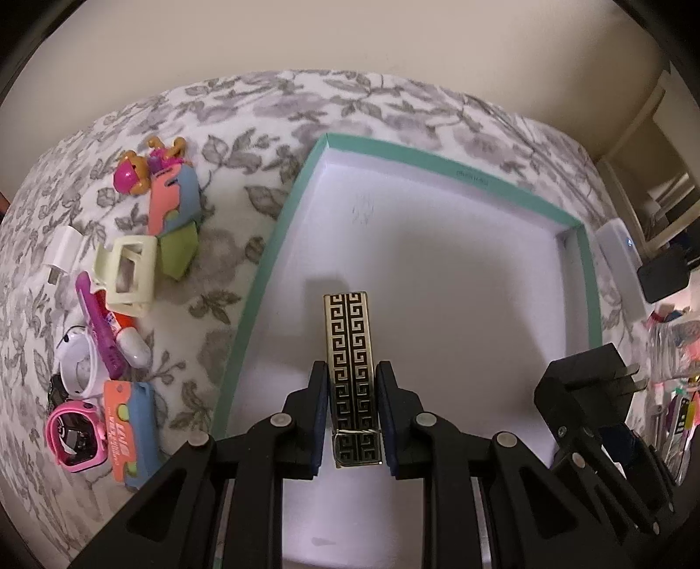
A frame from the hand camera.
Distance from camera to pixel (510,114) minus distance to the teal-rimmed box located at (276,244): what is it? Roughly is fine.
12 centimetres.
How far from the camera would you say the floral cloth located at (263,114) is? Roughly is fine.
22 centimetres.
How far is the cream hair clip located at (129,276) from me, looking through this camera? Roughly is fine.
16 centimetres.
